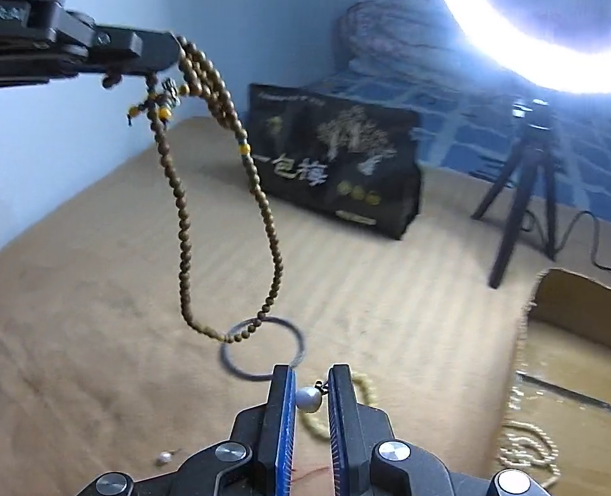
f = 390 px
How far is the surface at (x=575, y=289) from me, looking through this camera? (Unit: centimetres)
30 cm.
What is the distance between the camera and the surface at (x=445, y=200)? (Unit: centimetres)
51 cm.
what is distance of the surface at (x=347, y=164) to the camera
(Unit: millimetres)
441 mm.
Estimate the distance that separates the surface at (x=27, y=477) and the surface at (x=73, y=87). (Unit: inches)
21 in.
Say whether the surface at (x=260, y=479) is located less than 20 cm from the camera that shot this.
Yep.
